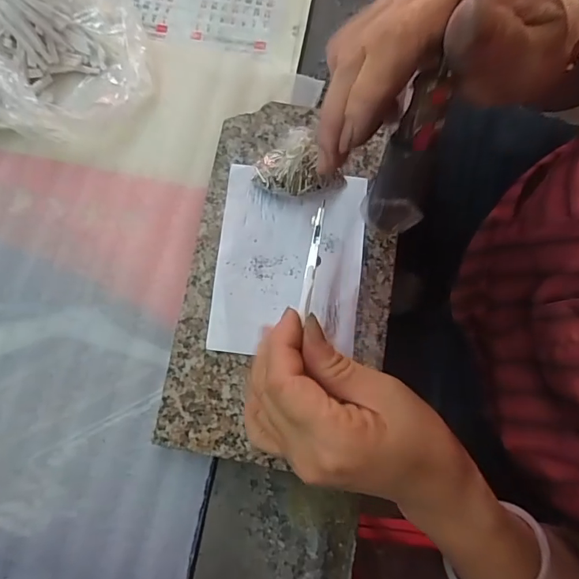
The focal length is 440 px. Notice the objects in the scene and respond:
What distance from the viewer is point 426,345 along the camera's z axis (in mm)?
539

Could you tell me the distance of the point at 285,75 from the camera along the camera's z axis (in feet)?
1.17

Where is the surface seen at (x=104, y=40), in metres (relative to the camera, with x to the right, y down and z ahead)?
(-0.143, -0.191, 0.341)

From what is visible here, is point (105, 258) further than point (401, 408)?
Yes

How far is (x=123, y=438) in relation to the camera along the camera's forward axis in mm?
286

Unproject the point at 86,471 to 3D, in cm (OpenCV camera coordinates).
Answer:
(-13.4, 12.0, 27.9)

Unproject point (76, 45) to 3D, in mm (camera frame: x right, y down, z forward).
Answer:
(-165, -187, 339)

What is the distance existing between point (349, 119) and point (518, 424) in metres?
0.28

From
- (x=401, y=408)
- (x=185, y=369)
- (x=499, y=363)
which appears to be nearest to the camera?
(x=401, y=408)

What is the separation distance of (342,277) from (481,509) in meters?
0.15

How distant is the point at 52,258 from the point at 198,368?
0.452 ft

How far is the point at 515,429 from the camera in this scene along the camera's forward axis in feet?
1.15

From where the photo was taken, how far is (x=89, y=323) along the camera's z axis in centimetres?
30.1

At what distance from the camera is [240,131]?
314mm

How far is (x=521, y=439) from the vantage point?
1.126 feet

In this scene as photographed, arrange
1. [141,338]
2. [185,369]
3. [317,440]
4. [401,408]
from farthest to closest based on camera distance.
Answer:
[141,338] → [185,369] → [401,408] → [317,440]

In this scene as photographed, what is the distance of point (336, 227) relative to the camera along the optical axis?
30.1 centimetres

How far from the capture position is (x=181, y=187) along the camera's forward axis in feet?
1.09

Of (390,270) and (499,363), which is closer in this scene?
(390,270)

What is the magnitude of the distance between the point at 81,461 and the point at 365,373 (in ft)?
0.65

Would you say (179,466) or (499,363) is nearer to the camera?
(179,466)

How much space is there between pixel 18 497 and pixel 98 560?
2.65 inches

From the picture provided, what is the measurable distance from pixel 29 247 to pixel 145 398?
138 mm
